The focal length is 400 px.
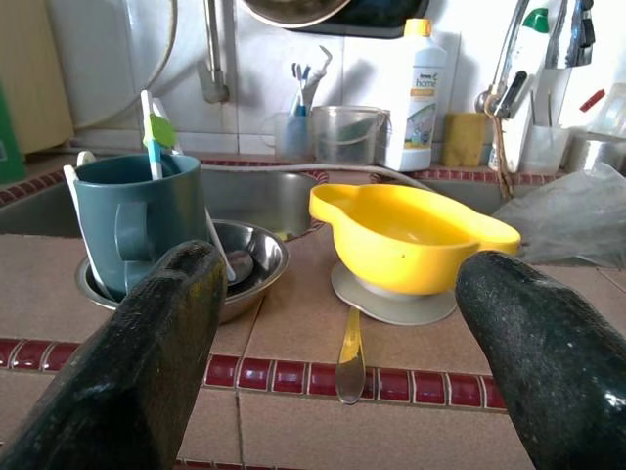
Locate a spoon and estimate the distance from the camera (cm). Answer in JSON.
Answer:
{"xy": [351, 357], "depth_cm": 23.0}

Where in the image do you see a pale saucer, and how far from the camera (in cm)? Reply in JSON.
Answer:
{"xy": [387, 299], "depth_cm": 27.3}

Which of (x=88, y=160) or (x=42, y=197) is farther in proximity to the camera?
(x=42, y=197)

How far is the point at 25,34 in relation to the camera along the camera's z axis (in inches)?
23.57

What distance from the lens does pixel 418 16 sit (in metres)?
0.61

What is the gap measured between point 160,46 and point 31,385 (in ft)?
2.03

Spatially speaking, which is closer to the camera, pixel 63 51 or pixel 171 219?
pixel 171 219

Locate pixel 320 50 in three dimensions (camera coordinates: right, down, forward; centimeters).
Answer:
(0.8, -27.6, 59.3)

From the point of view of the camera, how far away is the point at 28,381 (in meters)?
0.23

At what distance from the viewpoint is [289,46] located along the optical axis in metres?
0.67

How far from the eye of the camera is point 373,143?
624 mm

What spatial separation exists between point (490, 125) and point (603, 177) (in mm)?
190

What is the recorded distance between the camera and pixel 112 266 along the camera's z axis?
232 mm

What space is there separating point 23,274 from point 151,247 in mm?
173

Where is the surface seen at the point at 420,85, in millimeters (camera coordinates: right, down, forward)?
(158, -222, 590)

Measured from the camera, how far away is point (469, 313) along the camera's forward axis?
0.10m

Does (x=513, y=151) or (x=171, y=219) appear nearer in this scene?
(x=171, y=219)

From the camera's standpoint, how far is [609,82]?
2.149 feet

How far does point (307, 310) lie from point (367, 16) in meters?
0.52
